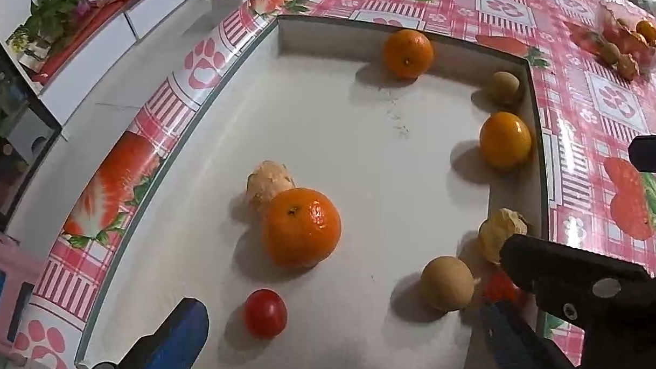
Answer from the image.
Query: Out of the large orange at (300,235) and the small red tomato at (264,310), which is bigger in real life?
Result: The large orange.
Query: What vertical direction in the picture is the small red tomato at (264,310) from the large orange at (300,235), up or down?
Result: Down.
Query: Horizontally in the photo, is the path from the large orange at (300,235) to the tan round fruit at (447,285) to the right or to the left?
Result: Right.
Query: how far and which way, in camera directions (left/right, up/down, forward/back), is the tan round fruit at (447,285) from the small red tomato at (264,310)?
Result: 8.4 centimetres to the right, then 1.1 centimetres up, then 0.0 centimetres back.
